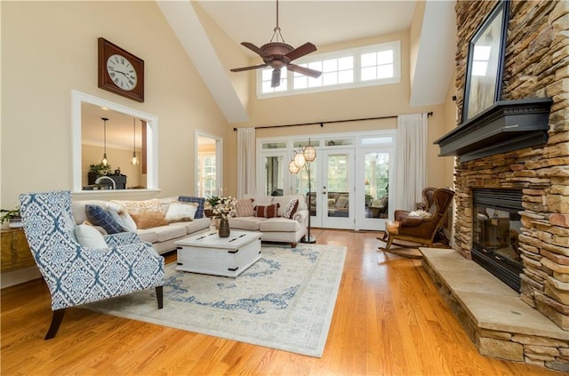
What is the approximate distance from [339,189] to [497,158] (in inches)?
156

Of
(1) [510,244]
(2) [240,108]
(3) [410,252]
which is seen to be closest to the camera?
(1) [510,244]

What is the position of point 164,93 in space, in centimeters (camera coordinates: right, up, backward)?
(-235, 185, -502)

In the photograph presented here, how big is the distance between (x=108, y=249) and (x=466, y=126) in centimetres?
336

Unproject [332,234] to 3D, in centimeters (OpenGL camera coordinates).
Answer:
(107, -104, -571)

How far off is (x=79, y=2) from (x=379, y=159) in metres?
5.93

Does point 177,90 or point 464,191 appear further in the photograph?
point 177,90

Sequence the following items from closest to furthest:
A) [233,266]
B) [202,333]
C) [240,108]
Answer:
[202,333] → [233,266] → [240,108]

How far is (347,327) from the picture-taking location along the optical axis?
2035mm

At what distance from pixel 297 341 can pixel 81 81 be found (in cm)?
429

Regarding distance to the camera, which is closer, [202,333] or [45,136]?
[202,333]

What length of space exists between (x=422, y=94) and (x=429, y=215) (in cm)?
289

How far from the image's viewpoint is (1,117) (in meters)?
2.77

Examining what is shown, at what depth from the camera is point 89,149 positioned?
8.20m

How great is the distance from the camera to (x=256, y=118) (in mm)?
6969

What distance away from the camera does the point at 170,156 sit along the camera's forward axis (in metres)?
5.18

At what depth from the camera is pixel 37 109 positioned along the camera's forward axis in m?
3.10

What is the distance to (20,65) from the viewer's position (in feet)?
9.61

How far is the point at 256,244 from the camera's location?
3658mm

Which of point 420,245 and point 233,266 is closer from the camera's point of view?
point 233,266

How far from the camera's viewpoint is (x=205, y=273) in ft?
10.2

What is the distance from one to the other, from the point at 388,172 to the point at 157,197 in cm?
498

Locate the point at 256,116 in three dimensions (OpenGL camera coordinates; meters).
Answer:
(-0.77, 1.97, -6.97)
